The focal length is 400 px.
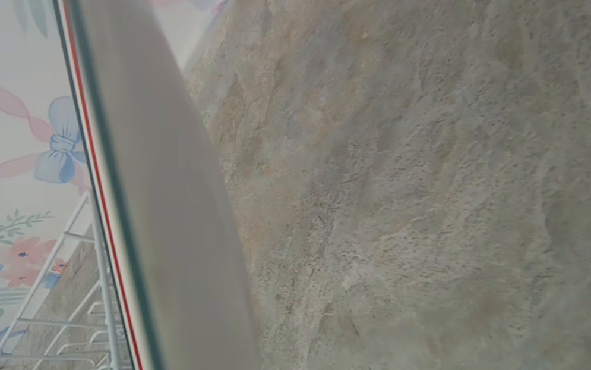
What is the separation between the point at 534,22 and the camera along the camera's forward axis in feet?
0.694

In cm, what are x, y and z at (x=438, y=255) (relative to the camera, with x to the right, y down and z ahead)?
(7.4, 3.5, 22.4)

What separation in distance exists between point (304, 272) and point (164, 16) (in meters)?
0.302

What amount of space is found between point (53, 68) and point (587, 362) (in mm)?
481

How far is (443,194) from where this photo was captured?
227 millimetres

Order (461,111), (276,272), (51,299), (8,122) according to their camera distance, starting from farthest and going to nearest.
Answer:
(51,299)
(8,122)
(276,272)
(461,111)

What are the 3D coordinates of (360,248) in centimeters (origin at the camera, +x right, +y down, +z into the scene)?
(3.8, 3.7, 25.6)

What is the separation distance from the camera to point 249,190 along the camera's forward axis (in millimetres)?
334

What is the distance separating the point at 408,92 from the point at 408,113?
0.042 ft

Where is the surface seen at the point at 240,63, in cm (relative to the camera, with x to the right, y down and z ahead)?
(-5.4, -10.7, 37.0)

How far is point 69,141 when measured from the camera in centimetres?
48.1

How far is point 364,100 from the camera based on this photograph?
0.885 ft

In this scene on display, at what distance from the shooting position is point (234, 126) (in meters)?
0.363

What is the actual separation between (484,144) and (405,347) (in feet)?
0.361

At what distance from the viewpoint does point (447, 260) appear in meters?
0.221

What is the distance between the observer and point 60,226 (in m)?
0.586

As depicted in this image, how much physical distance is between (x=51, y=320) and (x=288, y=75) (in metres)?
0.557

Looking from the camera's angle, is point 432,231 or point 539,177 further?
point 432,231

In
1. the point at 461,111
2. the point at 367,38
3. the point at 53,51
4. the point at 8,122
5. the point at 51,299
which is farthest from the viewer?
the point at 51,299

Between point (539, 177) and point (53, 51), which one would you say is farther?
point (53, 51)

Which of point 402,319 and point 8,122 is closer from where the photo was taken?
point 402,319

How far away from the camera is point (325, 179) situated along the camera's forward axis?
28.1 centimetres

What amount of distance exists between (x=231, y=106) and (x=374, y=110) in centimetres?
15.7
